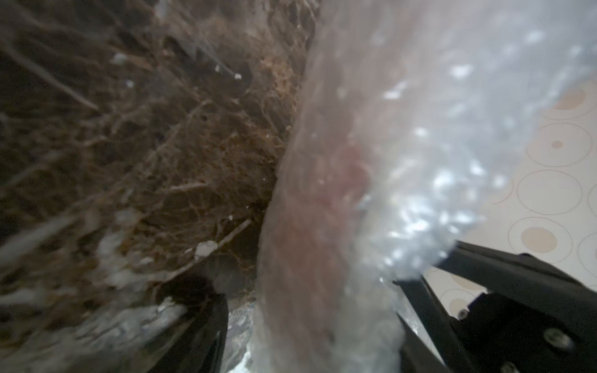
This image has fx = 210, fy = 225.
nearer the camera? pixel (x=119, y=79) or pixel (x=261, y=184) -> I'd say pixel (x=119, y=79).
Calculate the distance from pixel (x=306, y=40) to pixel (x=213, y=103). (Unit: m) -> They're about 0.067 m apart.
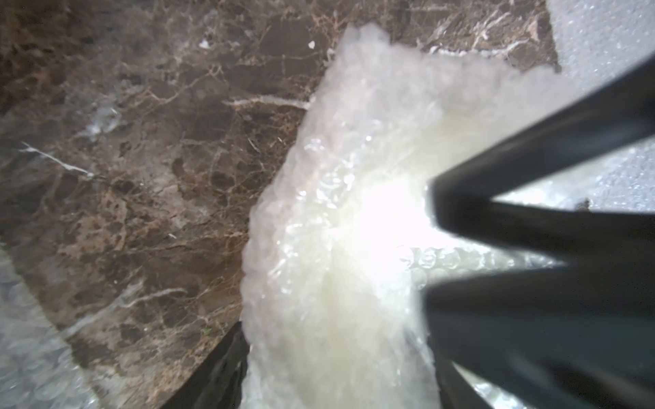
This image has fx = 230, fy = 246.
Calculate the distance from pixel (x=90, y=284) to pixel (x=146, y=360). (Unit: m) -> They're about 0.041 m apart.
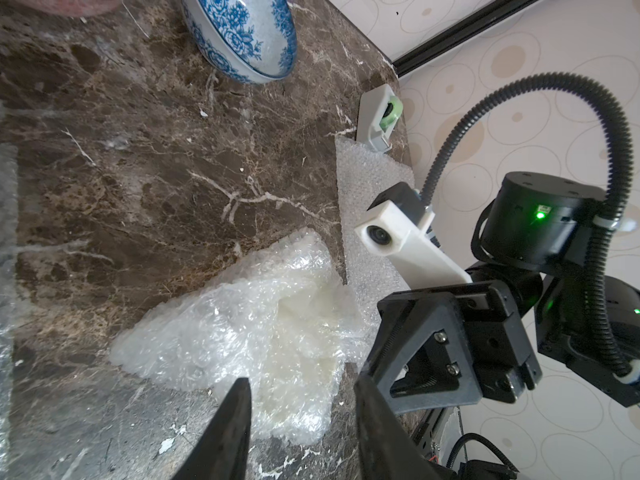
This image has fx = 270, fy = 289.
Calculate the distance from the tape dispenser seen at (x=379, y=121) to pixel (x=4, y=93). (Unit: m) -> They're about 0.438 m apart.
